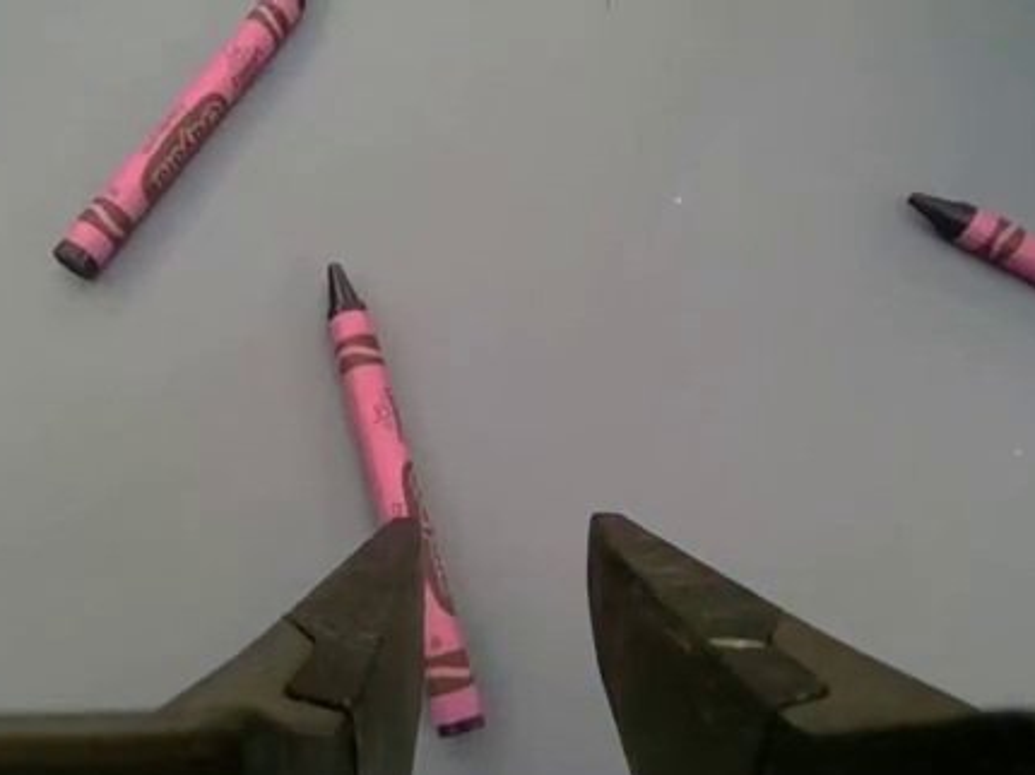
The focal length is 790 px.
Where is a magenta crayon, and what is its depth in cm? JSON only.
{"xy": [359, 352], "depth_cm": 14.7}
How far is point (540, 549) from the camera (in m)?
0.15
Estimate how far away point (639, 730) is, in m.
0.09
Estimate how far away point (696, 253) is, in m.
0.17
